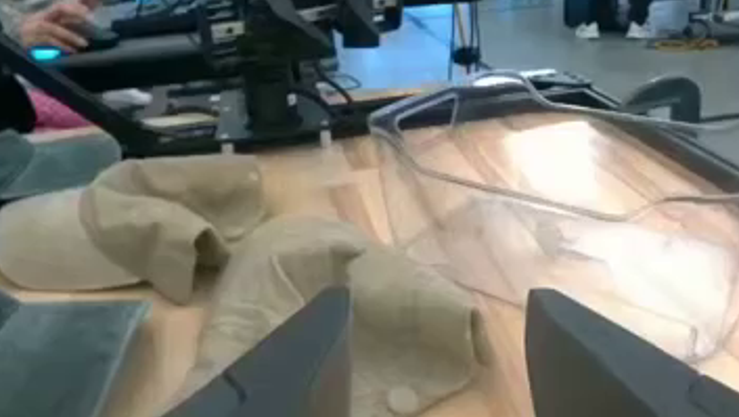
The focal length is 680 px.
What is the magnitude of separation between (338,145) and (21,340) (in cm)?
41.4

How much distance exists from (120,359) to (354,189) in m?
0.296

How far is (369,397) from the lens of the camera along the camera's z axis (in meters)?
0.365

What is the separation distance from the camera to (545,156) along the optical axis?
0.656 m

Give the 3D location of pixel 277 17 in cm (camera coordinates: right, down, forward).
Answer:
(-7.2, -14.9, 53.0)

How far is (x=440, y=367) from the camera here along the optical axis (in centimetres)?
36.7

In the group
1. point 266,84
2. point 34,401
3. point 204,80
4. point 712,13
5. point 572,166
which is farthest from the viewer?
point 712,13

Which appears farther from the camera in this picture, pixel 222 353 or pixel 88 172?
pixel 88 172

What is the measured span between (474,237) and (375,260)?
6.16 inches

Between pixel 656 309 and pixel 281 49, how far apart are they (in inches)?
13.35

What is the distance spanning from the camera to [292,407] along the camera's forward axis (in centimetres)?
6.6

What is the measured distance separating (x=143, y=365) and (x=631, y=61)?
12.692 feet

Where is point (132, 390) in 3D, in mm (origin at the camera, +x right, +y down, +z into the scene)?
(-134, 103, 388)

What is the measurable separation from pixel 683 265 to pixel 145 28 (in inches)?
35.60

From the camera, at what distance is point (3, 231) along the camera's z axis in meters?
0.503

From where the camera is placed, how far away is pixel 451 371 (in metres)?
0.367

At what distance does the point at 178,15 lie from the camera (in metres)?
1.090

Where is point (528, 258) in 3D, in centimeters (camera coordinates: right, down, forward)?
(11.4, 3.6, 48.6)

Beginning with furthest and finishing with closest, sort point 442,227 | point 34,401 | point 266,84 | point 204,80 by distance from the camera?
point 204,80
point 266,84
point 442,227
point 34,401

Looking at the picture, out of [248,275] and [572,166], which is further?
[572,166]

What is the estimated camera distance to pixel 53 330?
38.2cm

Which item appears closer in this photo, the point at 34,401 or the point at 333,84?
the point at 34,401

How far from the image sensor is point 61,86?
28.25 inches
